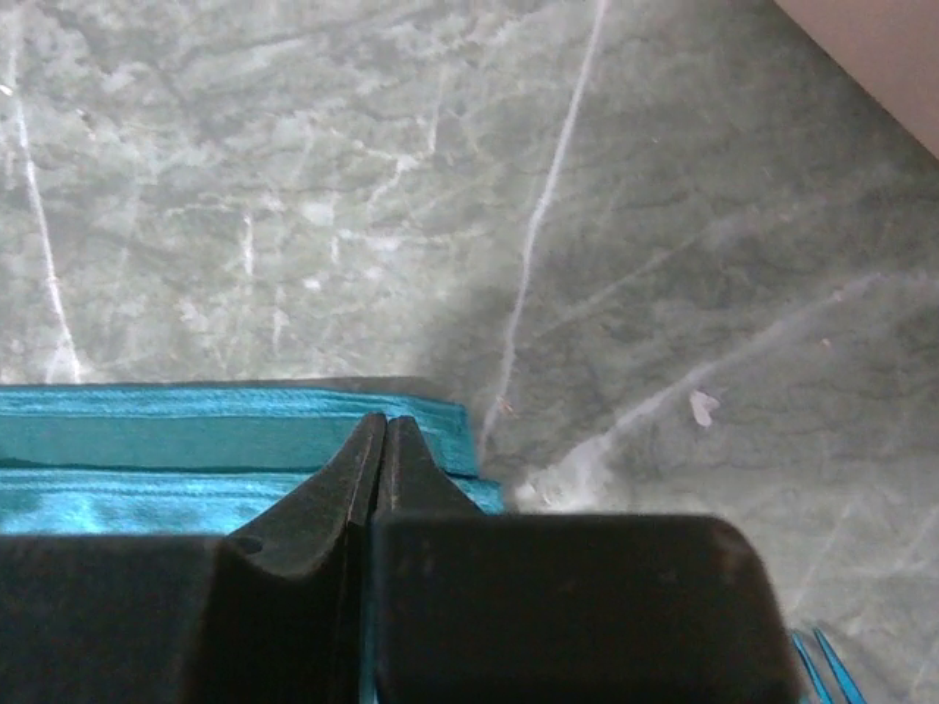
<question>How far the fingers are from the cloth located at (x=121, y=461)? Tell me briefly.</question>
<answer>approx 9.6 centimeters</answer>
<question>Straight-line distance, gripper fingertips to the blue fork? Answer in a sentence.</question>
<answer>It measures 12.6 centimeters.</answer>
